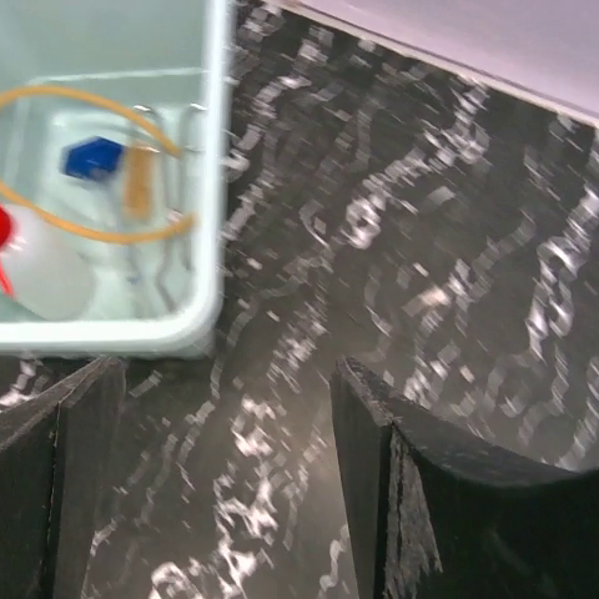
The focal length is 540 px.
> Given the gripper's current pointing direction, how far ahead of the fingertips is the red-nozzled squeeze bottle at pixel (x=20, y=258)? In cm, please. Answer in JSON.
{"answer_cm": 17.5}
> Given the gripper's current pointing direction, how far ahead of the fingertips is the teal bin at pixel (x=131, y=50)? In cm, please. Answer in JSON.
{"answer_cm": 37.7}
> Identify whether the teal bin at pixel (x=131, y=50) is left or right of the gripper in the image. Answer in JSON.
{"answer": "left"}
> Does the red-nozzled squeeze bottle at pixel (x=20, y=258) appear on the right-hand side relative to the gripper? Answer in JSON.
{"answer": false}
